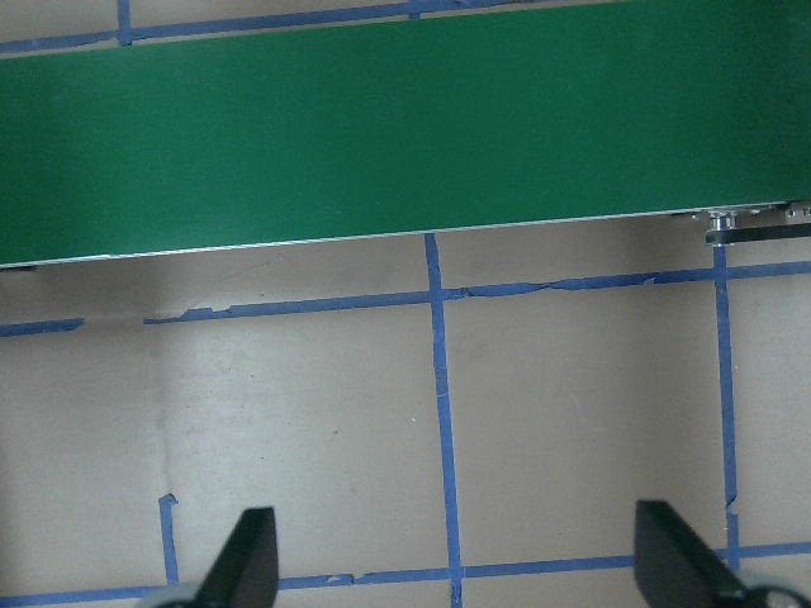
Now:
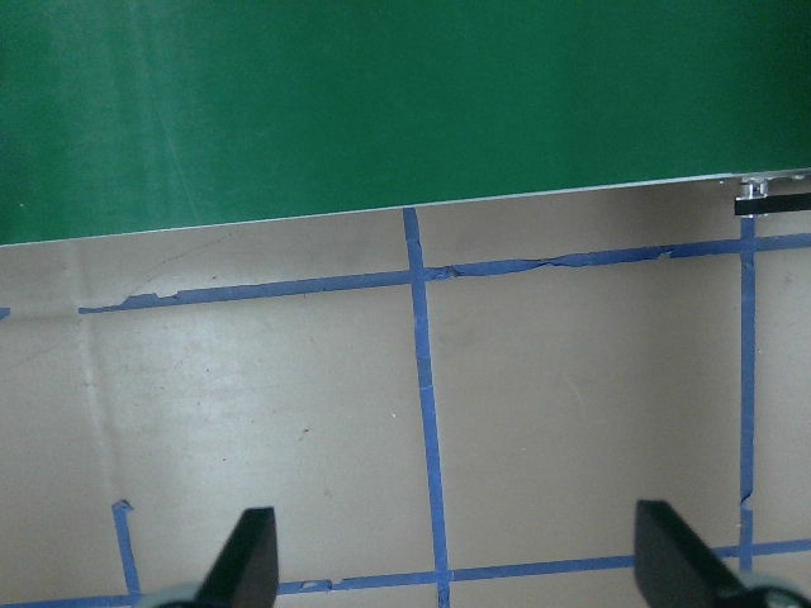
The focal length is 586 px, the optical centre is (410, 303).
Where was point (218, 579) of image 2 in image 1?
on the gripper
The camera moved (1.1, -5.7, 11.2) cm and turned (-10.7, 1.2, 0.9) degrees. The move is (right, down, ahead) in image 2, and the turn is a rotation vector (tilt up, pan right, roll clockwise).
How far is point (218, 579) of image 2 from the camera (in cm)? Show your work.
Same point in image 1: it moves with the camera, so can't triangulate
Estimated depth ≈ 11.3 cm
